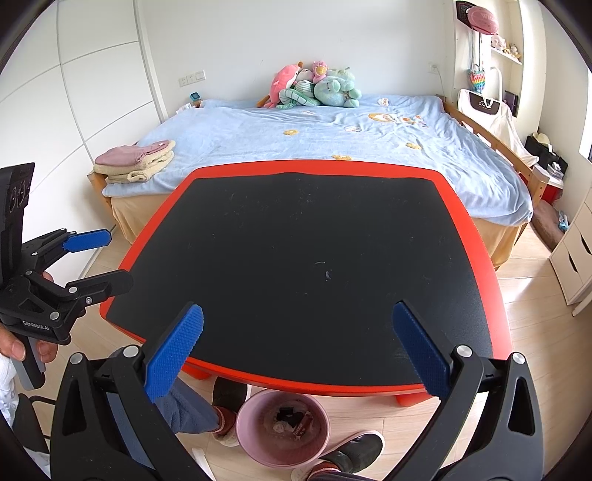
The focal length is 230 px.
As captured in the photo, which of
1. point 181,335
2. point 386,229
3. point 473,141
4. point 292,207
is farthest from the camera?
point 473,141

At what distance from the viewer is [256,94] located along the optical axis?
1.46m

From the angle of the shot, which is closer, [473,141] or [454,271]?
[454,271]

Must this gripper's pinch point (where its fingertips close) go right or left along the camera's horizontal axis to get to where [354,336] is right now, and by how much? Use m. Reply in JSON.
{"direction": "right", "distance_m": 0.072}

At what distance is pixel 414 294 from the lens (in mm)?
288

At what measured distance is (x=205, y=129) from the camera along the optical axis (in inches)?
40.73

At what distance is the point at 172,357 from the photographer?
0.07m

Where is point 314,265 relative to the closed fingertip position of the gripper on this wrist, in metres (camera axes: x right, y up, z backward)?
(0.028, -0.003, -0.218)

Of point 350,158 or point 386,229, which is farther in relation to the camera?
point 350,158

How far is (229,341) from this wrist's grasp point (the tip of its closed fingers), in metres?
0.20

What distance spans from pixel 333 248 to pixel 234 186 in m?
0.30

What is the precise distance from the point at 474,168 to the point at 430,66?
1067 millimetres

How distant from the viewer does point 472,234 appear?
0.35m

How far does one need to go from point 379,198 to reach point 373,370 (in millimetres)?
337

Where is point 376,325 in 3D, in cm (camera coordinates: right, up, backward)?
(10.4, -11.1, -26.7)

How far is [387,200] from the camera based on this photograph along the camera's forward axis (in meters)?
0.44

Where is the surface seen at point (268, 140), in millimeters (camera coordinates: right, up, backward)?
(-114, 412, -886)

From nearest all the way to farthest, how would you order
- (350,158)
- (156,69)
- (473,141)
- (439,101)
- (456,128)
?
(350,158) → (473,141) → (456,128) → (439,101) → (156,69)

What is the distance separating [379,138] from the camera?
0.82 m

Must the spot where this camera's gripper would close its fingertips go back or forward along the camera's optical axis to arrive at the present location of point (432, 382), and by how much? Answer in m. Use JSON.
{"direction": "back", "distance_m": 0.067}

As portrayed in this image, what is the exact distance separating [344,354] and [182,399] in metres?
0.29

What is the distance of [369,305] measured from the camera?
0.29 meters

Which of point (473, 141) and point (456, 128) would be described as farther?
point (456, 128)

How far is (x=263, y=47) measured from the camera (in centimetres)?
117.3

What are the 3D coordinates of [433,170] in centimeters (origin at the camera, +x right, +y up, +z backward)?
(37.2, 18.6, -51.4)

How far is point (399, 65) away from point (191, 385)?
2.06 metres

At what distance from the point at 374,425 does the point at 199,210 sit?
766 millimetres
